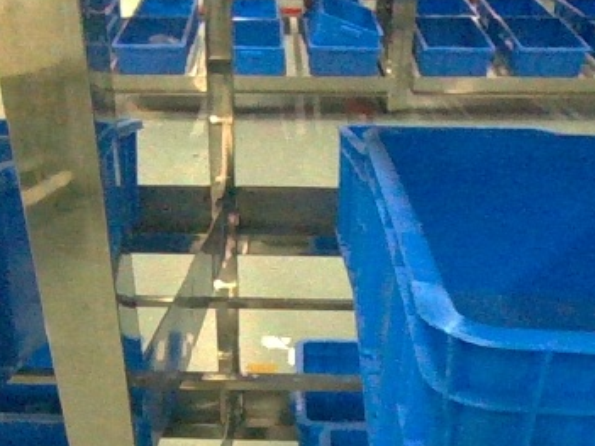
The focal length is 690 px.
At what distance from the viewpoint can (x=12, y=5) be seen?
27.6 cm

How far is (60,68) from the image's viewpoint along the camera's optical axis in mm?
285

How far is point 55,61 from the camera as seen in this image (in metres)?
0.284

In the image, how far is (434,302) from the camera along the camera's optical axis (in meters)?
0.262

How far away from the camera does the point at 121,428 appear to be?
35.6 centimetres

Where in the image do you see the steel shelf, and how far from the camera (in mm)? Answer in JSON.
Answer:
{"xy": [73, 306], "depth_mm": 327}

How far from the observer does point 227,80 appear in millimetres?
1013

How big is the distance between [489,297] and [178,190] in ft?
1.816

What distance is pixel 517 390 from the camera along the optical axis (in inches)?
9.55

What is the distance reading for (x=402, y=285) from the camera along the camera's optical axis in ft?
0.976

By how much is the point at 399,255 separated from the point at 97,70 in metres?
0.157

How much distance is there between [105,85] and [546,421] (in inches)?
9.06

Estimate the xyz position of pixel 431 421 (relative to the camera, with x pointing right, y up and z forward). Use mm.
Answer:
(54, -81, 272)

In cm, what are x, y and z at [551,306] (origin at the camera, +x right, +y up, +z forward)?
(24.4, -8.1, 65.7)

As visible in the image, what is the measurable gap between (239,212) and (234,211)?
11 mm
